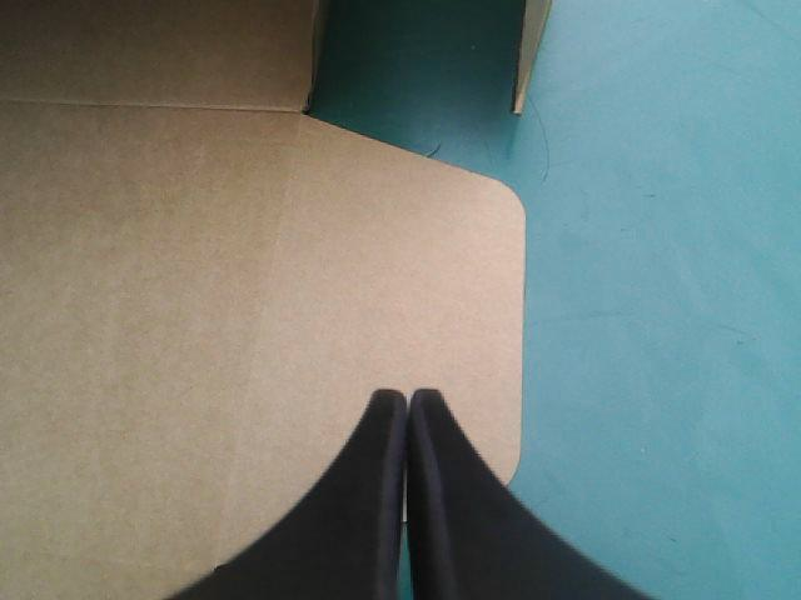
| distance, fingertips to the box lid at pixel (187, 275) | 15.2 centimetres |
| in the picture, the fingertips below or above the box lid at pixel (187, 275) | below |
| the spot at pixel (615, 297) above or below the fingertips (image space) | above |
